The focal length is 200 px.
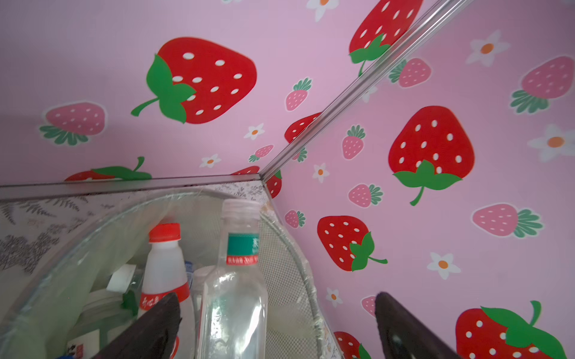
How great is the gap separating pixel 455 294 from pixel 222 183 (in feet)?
2.215

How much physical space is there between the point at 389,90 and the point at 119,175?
654 millimetres

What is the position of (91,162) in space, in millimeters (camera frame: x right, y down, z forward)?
(-326, -40, 346)

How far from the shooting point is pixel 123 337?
0.067 meters

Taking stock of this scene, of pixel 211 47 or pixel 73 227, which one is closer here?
pixel 211 47

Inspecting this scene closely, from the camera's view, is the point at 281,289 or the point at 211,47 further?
the point at 211,47

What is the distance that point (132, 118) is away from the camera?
1.038ft

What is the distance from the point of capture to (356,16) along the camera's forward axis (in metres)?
0.372

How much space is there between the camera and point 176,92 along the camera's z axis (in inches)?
12.49

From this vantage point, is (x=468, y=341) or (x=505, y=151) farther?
(x=468, y=341)

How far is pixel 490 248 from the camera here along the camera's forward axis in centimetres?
43.8

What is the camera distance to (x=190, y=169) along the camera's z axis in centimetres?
52.2

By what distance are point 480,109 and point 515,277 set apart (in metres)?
0.337

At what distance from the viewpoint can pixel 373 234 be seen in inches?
22.70

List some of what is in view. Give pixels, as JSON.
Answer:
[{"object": "clear bottle", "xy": [233, 295]}]

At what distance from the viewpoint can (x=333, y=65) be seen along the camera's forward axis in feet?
1.517

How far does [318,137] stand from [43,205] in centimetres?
63.4

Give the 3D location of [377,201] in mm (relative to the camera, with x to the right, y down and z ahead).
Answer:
(272, 40, 562)
